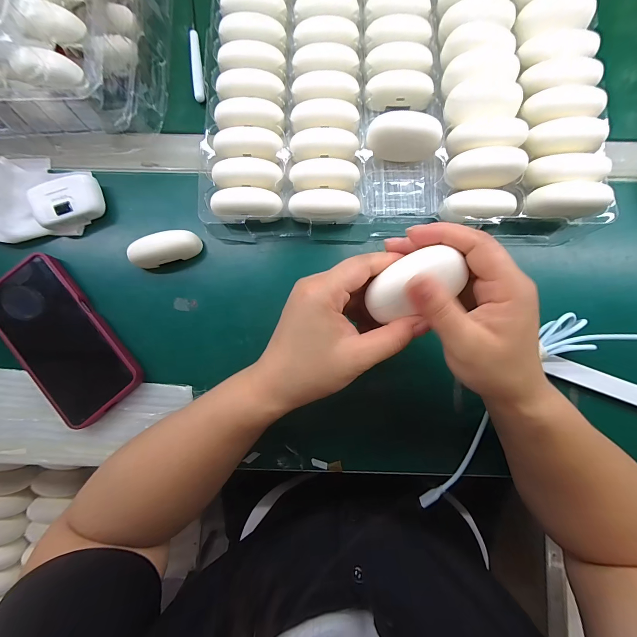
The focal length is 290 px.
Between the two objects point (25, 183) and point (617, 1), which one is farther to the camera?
point (617, 1)

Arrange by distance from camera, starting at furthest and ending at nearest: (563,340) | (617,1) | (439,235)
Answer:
1. (617,1)
2. (563,340)
3. (439,235)

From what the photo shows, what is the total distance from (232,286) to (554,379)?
333 millimetres

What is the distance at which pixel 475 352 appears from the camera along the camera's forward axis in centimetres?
17.7

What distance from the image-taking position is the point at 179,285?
301 mm

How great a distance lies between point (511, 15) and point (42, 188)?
48.2cm

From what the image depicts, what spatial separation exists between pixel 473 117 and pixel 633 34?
1.133 ft

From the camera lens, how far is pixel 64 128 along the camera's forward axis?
267 mm

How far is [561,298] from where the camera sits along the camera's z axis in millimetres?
301

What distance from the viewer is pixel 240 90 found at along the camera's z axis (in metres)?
0.289

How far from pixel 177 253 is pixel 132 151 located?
0.409ft

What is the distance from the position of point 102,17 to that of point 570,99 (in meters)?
0.416

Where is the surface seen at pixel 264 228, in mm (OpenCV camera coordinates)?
(-54, -91, 295)

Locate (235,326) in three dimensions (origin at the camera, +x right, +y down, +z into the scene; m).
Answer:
(-0.084, 0.008, 0.297)

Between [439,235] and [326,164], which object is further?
[326,164]

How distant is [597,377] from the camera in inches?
11.13

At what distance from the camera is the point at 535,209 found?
0.277m

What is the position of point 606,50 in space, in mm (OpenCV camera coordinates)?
(427, -397, 435)

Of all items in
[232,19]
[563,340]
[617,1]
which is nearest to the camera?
[563,340]

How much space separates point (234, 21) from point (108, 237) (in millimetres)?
253

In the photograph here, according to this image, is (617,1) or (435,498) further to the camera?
(617,1)

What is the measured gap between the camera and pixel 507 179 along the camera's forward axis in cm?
27.4

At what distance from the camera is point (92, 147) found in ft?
1.003
